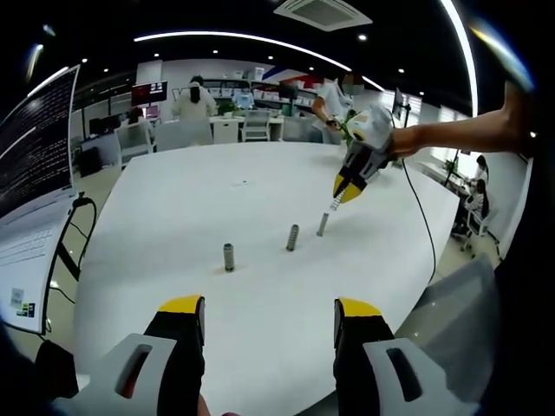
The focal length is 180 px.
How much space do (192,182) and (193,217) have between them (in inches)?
8.47

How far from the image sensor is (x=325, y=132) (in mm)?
1499

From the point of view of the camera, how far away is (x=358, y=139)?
280 millimetres

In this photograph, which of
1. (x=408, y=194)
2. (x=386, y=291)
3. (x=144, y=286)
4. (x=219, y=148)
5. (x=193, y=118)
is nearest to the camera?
(x=144, y=286)

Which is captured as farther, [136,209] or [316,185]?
[316,185]

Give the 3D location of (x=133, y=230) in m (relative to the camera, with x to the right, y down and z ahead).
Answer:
(-0.333, 0.033, 0.344)

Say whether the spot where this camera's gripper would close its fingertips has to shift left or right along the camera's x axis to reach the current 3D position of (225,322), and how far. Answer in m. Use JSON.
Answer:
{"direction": "left", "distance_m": 0.069}

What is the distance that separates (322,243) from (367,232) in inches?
5.90

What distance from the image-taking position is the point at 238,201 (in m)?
0.50

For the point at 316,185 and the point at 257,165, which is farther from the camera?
the point at 257,165

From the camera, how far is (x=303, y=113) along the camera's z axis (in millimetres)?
5068

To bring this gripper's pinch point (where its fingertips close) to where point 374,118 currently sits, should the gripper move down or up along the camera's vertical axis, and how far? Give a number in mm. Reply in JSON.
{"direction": "up", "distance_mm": 219}

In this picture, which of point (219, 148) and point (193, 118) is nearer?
point (219, 148)

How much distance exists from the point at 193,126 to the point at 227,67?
4.98 metres

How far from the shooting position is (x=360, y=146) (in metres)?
0.32

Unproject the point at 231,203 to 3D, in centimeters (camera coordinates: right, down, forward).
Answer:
(-11.3, -3.5, 48.8)

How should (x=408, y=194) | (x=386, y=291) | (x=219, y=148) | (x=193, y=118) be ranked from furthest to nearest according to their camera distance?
(x=193, y=118) > (x=219, y=148) > (x=408, y=194) > (x=386, y=291)

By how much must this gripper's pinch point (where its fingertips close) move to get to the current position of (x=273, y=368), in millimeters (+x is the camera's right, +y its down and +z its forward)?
(-2, 134, 56)

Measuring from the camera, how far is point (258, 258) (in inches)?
13.14

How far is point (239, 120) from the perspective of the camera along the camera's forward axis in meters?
2.77

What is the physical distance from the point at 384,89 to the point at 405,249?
21.925ft

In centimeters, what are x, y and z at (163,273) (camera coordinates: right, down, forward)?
(-19.2, 10.1, 27.1)

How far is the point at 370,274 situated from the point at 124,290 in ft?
1.52

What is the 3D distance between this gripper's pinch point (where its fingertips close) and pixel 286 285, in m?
0.18

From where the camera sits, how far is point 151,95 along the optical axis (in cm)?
207.1

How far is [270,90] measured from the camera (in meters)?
4.87

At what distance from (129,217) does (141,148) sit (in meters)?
2.17
